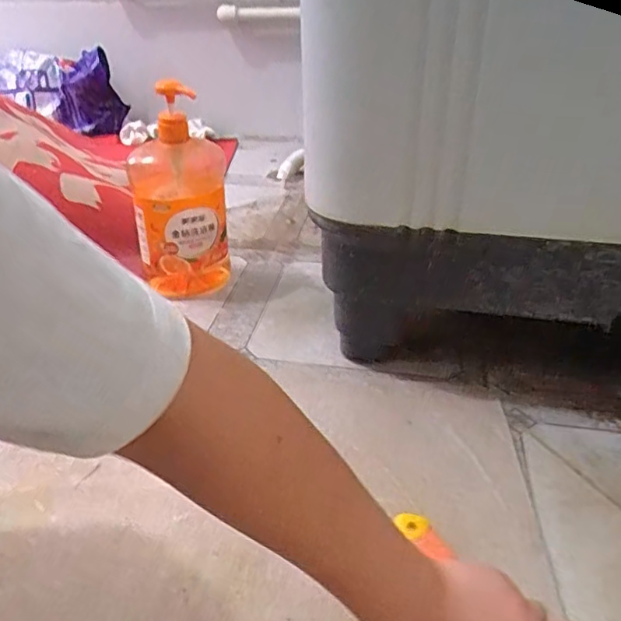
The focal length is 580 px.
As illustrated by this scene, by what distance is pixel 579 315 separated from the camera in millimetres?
551

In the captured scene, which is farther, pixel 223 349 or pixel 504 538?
pixel 504 538

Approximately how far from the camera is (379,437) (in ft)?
1.804

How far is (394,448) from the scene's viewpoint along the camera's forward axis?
0.538m

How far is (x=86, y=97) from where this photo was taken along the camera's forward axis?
4.508ft

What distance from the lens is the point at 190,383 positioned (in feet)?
0.906

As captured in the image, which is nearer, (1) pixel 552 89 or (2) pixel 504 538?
(1) pixel 552 89

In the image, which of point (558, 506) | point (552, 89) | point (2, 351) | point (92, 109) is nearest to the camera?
point (2, 351)

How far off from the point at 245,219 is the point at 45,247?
0.826 metres

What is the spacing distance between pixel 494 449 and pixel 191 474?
342mm

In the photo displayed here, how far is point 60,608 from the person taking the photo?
1.363ft

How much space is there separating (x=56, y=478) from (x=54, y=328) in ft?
1.194

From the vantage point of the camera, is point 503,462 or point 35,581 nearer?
point 35,581

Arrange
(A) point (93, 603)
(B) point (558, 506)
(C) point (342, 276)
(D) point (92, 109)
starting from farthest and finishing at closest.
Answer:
(D) point (92, 109) > (C) point (342, 276) > (B) point (558, 506) > (A) point (93, 603)

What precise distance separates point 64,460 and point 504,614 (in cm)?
39.0

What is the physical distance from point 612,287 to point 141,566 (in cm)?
46.1

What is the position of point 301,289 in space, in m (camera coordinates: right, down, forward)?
(-0.012, -0.029, 0.790)

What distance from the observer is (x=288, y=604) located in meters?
0.414

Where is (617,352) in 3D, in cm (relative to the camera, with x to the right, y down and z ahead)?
(30.2, 4.1, 57.1)

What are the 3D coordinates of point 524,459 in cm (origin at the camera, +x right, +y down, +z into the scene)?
(19.6, 13.7, 53.3)

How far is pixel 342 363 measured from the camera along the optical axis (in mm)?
659

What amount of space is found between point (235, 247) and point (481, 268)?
49.6 centimetres

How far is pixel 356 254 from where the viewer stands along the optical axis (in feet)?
1.810
